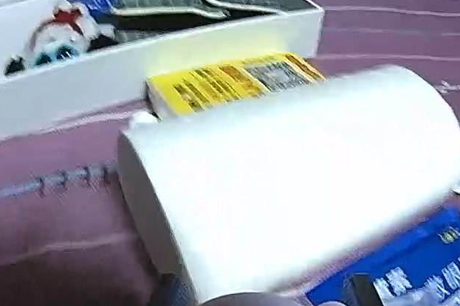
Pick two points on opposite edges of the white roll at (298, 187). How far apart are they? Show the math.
Physical size ~ 7.3 cm
Endpoints: (275, 93), (319, 271)
Apparent size = sqrt((319 - 275)**2 + (271 - 93)**2) = 183 px
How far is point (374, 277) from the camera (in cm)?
19.3
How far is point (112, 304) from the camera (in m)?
0.171
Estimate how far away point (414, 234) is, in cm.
21.2
